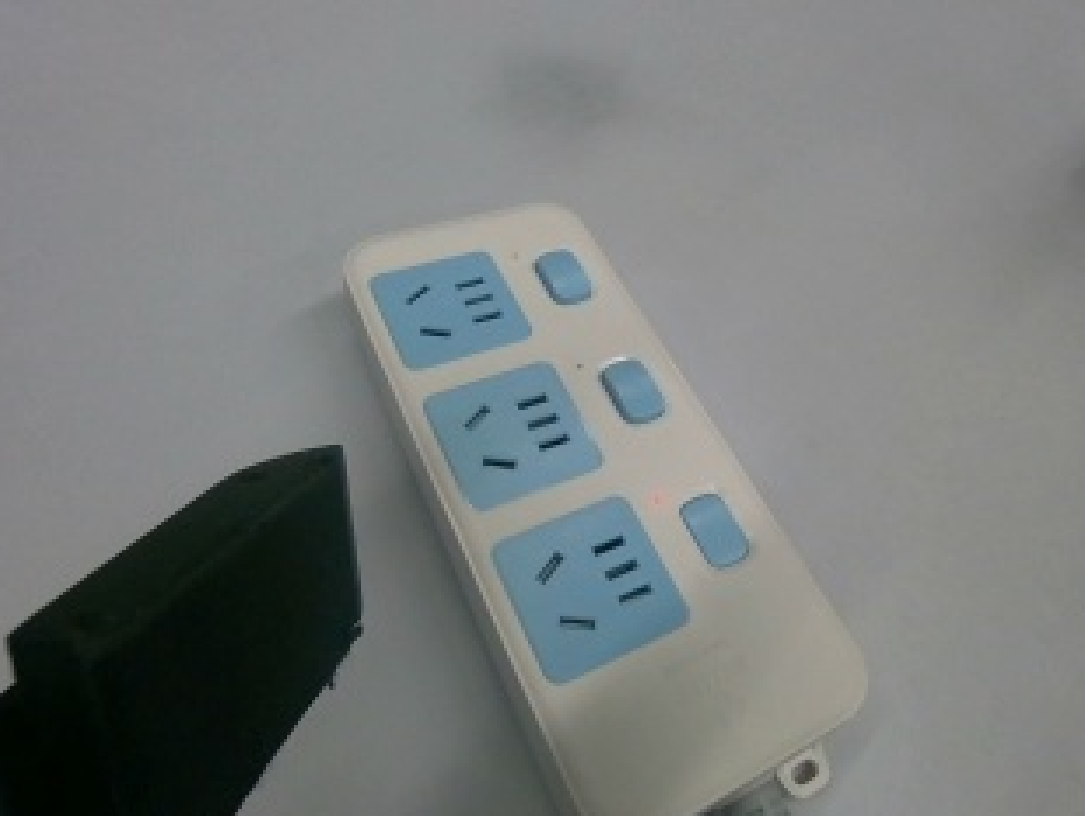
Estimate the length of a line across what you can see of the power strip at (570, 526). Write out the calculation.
Actual size ≈ 7.2 cm
Endpoints: (461, 574), (734, 455)
Size in the image = √((734 - 461)² + (574 - 455)²) = 298 px
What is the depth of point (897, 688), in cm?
19.8
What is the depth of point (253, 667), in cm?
6.8
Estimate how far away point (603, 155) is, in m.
0.29
